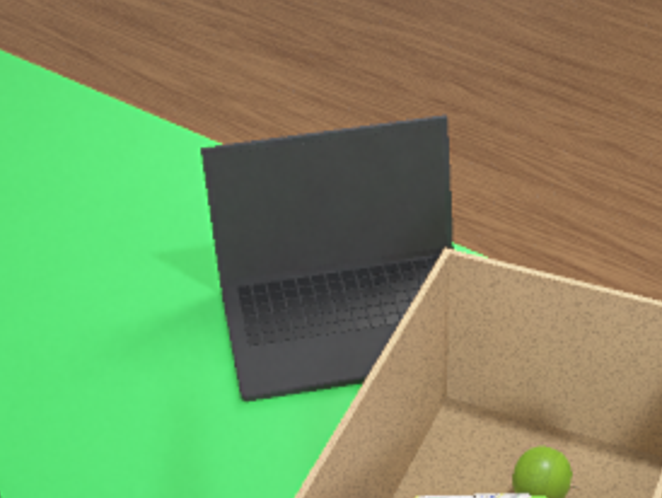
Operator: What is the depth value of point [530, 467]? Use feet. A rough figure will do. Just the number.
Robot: 5
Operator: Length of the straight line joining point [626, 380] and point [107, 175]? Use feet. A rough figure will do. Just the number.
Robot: 3
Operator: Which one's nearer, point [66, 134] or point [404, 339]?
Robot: point [404, 339]
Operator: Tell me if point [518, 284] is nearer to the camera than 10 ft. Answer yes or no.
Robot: yes
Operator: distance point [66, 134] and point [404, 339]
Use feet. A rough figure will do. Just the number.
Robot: 3
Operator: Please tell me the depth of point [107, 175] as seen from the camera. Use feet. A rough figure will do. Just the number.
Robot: 6
